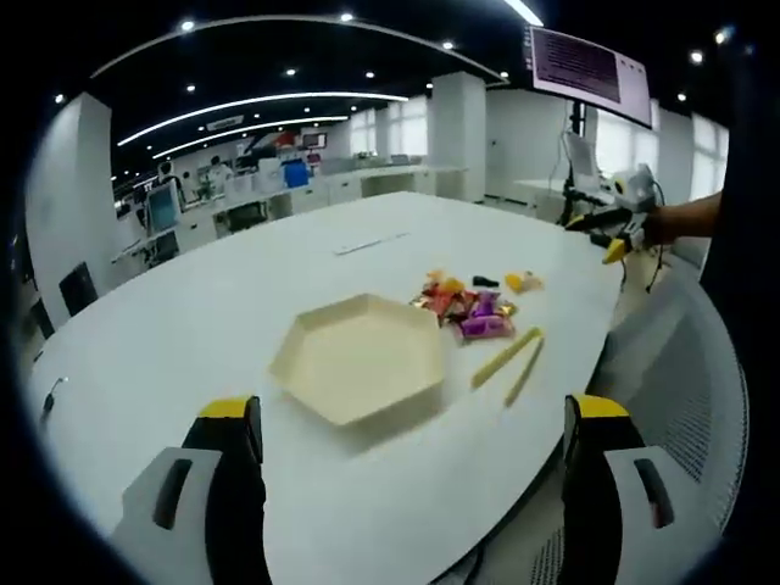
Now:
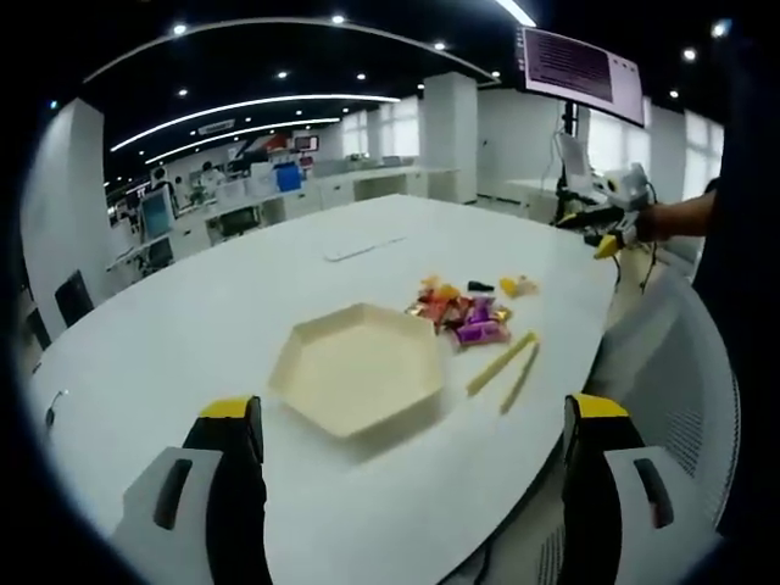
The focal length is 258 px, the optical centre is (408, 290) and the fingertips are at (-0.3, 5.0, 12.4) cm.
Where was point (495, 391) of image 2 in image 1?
[499, 384]
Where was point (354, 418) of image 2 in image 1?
[355, 407]
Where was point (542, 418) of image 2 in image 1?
[547, 412]
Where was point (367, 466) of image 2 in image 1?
[367, 456]
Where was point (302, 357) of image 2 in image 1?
[305, 346]
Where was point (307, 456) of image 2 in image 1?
[307, 444]
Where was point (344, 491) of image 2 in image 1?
[342, 481]
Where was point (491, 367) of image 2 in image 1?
[495, 360]
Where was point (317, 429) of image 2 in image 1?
[316, 417]
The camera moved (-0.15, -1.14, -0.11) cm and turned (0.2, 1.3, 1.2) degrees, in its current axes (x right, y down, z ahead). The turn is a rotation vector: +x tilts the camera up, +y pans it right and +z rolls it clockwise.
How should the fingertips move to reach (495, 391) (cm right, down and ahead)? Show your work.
Match in image 1: (499, 384)
Lens distortion: small
Corrected for the turn = (499, 384) rotated by (-0.2, -1.3, -1.2) degrees = (495, 382)
Shift in y = 382 - 391 = -9 px, too small to triangulate
Depth by eye: about 27.9 cm
Right of the camera: about 10.5 cm
Down from the camera: about 12.1 cm
Offset = (right, down, depth) - fingertips = (10.5, 12.1, 27.9) - (-0.3, 5.0, 12.4) = (10.8, 7.1, 15.5) cm
If I closed now, would that point be between the fingertips? no
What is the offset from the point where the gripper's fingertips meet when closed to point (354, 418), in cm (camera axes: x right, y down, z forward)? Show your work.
Match in image 1: (355, 407)
Lens distortion: small
Corrected for the turn = (355, 407) rotated by (-0.2, -1.3, -1.2) degrees = (351, 410)
Shift in y = 410 - 418 = -8 px, too small to triangulate
Depth by eye: about 24.8 cm
Right of the camera: about -5.8 cm
Down from the camera: about 13.8 cm
Offset = (right, down, depth) - fingertips = (-5.8, 13.8, 24.8) - (-0.3, 5.0, 12.4) = (-5.5, 8.8, 12.4) cm
If I closed now, would that point be between the fingertips? no
